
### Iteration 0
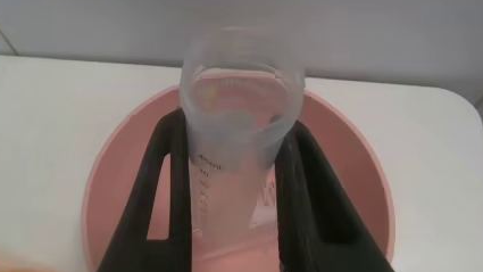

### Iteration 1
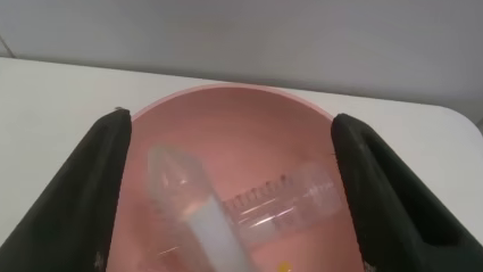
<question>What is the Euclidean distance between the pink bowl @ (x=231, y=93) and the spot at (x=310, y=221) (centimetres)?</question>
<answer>about 8.8 centimeters</answer>
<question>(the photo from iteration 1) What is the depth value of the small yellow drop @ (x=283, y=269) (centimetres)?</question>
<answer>about 22.1 centimeters</answer>
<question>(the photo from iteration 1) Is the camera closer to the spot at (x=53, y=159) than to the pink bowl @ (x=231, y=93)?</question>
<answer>no</answer>
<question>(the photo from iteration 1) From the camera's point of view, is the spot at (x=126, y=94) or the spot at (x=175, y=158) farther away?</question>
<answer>the spot at (x=126, y=94)</answer>
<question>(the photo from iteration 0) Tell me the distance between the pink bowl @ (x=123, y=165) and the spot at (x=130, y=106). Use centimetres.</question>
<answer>about 10.3 centimeters</answer>
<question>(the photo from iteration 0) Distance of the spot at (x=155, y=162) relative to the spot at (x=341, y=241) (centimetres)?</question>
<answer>about 5.3 centimeters</answer>
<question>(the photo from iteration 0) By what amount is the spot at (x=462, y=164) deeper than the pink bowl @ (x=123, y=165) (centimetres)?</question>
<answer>about 7.4 centimeters</answer>
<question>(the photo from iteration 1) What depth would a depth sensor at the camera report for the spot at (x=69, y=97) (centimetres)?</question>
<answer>about 28.9 centimeters</answer>
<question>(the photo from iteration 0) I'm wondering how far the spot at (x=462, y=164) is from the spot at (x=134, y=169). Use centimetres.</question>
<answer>about 22.5 centimeters</answer>
